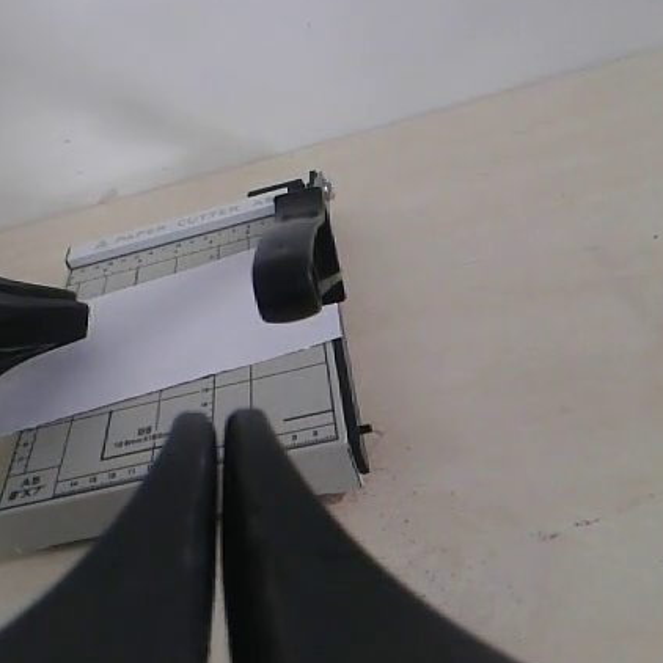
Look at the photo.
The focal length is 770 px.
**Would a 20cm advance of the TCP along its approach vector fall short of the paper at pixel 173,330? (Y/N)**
Y

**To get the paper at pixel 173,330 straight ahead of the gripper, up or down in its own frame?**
down

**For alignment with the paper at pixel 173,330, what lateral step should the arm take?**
24mm to the left

